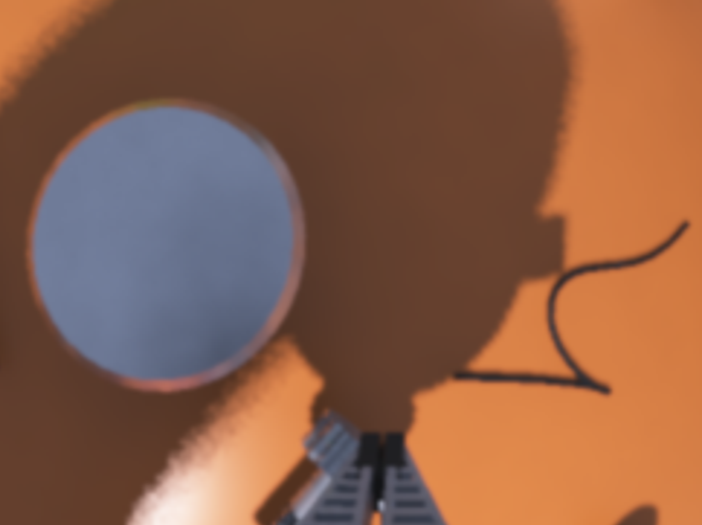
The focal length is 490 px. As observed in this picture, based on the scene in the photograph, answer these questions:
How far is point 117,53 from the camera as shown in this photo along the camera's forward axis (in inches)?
6.30

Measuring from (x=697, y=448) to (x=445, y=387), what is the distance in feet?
0.589

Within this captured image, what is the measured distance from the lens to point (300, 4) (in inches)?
6.88

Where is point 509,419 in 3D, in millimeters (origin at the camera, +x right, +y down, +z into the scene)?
(67, 66, 194)

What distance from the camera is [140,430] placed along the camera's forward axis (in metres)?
0.162

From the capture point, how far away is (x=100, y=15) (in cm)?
15.8

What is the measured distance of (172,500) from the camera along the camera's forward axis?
0.536ft

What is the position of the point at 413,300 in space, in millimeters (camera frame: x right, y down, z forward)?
(23, 14, 185)

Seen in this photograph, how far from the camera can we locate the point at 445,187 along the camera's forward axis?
0.615 ft

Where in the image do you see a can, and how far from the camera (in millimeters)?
[166, 245], 132 millimeters

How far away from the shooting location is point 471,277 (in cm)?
19.0

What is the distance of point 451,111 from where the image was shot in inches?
7.40
